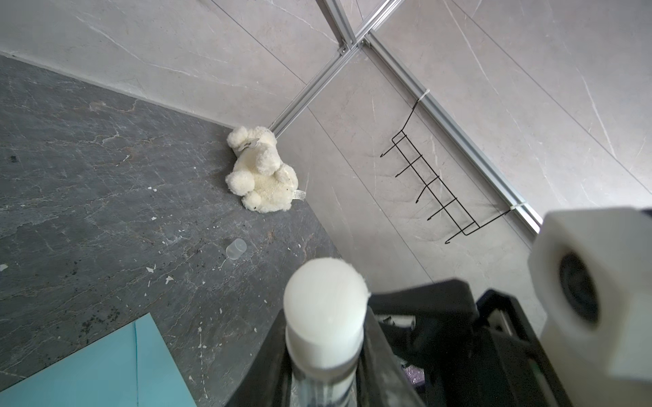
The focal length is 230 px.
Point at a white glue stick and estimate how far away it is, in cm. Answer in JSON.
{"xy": [327, 294], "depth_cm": 6.1}
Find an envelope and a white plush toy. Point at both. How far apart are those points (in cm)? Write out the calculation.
Envelope: pixel (123, 370), depth ≈ 21.7 cm
White plush toy: pixel (261, 178), depth ≈ 50.0 cm
Gap in the image plane ≈ 19.5 cm
Depth gap = 50.0 - 21.7 = 28.3 cm
Distance = √(gap in the image plane² + depth gap²) = √(19.5² + 28.3²) = 34.4 cm
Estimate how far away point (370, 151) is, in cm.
75.1
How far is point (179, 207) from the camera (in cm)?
37.5
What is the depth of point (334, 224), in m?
0.805
